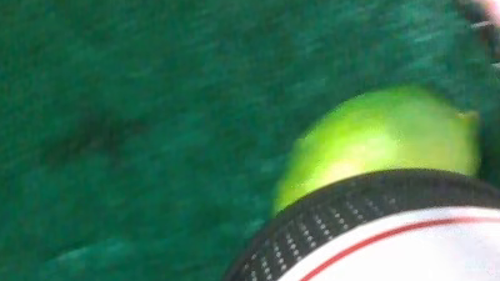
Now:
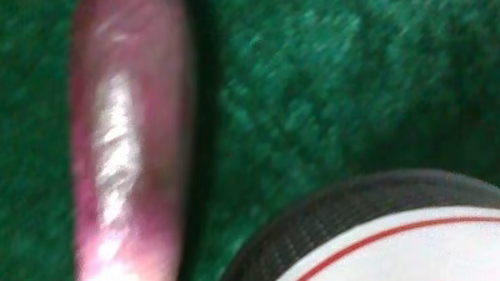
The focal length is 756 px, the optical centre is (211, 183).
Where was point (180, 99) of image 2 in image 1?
out of view
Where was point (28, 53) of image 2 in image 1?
out of view
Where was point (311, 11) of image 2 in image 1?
out of view
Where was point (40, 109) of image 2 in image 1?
out of view
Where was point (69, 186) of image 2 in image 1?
out of view
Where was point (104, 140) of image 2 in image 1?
out of view
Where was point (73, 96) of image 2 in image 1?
out of view
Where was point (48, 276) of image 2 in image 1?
out of view
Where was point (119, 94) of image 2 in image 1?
out of view
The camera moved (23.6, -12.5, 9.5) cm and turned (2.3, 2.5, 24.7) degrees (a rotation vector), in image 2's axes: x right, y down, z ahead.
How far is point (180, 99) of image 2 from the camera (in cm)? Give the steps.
Same point in image 1: out of view, so can't triangulate
Depth by eye ≈ 25.0 cm
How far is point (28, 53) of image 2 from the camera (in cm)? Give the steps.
Same point in image 1: out of view, so can't triangulate
Depth by eye ≈ 27.8 cm
